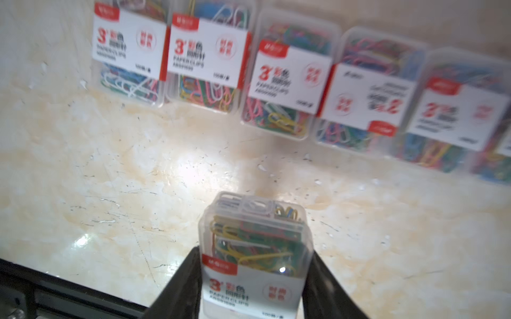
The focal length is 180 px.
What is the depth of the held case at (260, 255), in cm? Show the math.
Physical span ≈ 5.0 cm
Endpoints: (200, 255), (312, 255)
Apparent span = 312 - 200 = 112 px
Depth = focal length × physical span / apparent span = 180 × 5.0 / 112 = 8.0 cm
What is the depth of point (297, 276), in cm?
7.7
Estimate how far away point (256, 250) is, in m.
0.08
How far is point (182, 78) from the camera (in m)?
0.12
